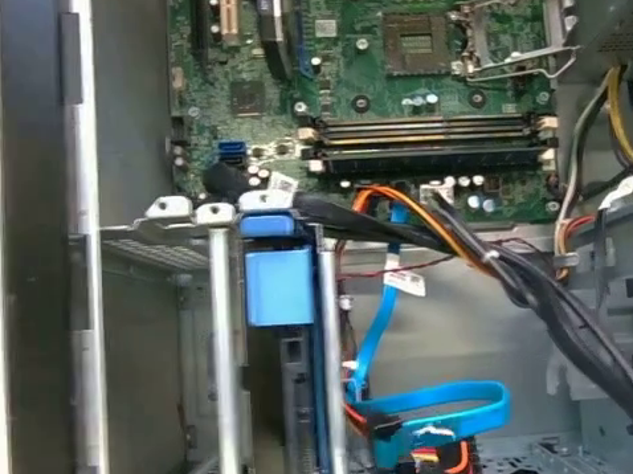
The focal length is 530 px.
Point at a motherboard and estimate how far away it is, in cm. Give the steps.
Location: (340, 81)
Opposite edges: (172, 95), (551, 95)
Size in pixels = 551 - 172 = 379 px
Actual size ≈ 24.2 cm
Depth = focal length * actual size / size in pixels = 530 * 24.2 / 379 = 33.8 cm
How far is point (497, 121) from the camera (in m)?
0.33
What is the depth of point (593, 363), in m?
0.22
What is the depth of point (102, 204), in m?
0.21
